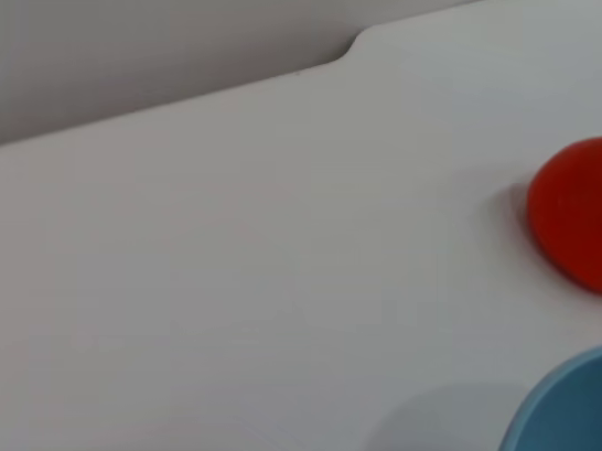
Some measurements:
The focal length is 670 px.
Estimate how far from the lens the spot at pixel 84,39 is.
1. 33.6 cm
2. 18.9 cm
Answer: 1. 33.6 cm
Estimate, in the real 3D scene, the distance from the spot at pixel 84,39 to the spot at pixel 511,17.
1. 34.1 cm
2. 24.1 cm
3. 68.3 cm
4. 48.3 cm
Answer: 1. 34.1 cm
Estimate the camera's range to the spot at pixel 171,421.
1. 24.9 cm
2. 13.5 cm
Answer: 1. 24.9 cm
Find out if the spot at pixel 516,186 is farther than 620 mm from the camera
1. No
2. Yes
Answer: 1. No
